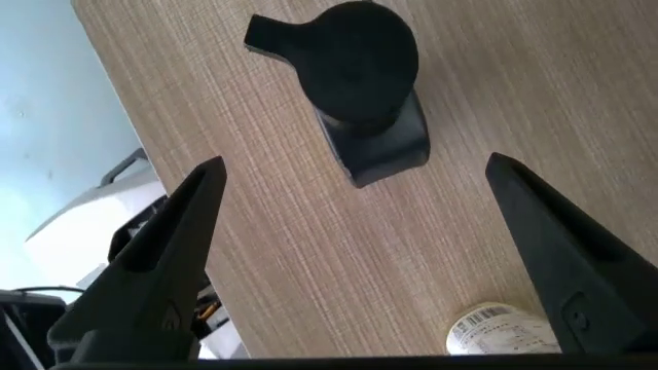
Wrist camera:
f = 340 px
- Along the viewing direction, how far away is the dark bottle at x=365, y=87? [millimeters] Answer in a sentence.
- The dark bottle at x=365, y=87 sits about 85 mm away.
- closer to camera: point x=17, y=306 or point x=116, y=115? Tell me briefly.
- point x=17, y=306
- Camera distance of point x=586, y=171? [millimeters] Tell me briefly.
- Looks like 210 mm.
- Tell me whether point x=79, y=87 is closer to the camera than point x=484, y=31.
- no
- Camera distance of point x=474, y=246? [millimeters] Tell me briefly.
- Depth: 218 mm.
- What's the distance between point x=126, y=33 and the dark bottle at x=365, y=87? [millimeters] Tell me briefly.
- About 234 mm.
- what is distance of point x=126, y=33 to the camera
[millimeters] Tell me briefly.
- 240 mm from the camera.
